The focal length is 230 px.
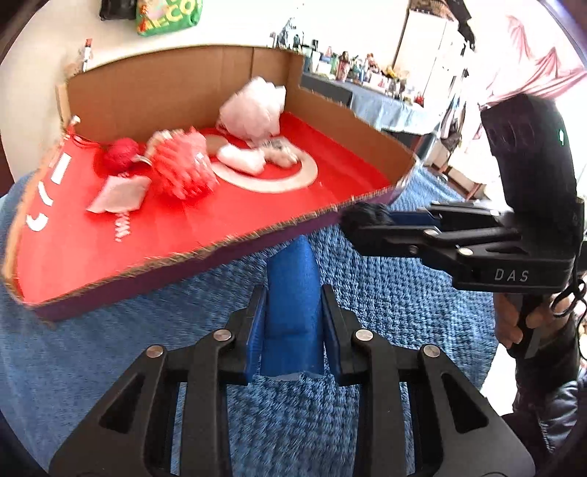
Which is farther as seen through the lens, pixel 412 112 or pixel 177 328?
pixel 412 112

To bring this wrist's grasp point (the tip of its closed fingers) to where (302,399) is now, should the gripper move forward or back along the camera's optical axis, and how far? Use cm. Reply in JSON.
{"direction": "back", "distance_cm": 2.6}

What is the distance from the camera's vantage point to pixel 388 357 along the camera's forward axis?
6.3 centimetres

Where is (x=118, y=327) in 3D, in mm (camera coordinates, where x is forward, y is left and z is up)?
(107, 113, -61)

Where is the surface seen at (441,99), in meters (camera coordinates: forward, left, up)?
(1.518, -1.429, 1.289)

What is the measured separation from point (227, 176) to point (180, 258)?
139mm

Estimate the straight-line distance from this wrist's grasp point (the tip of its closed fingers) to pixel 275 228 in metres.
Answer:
0.040

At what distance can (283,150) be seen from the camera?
25.7cm

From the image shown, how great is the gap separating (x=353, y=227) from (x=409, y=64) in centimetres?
225.9

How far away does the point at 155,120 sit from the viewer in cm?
25.3

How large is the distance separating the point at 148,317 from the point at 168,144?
144 millimetres

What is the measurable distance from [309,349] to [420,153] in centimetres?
205.4

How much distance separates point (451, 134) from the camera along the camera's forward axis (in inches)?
70.19

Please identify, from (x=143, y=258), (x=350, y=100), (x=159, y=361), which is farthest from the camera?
(x=350, y=100)

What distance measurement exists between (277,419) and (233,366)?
0.066 meters

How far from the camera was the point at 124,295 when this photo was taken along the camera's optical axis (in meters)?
0.113

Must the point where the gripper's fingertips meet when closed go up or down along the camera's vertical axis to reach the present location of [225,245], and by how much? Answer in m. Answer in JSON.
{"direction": "up", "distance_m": 0.029}

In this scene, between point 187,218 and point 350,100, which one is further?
point 350,100

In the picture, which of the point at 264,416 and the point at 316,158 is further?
the point at 316,158

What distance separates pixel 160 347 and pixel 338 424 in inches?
4.16

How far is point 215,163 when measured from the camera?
24.2cm

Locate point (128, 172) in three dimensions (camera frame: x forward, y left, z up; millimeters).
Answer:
(211, 193, 74)

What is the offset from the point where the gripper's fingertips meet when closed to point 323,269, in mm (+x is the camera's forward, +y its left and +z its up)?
(46, -25, 7)

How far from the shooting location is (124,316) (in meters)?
0.113

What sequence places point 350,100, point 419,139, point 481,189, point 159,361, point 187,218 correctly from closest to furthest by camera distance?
point 159,361 → point 187,218 → point 350,100 → point 419,139 → point 481,189

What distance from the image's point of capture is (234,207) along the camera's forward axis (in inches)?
7.81

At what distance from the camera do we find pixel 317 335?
0.090 m
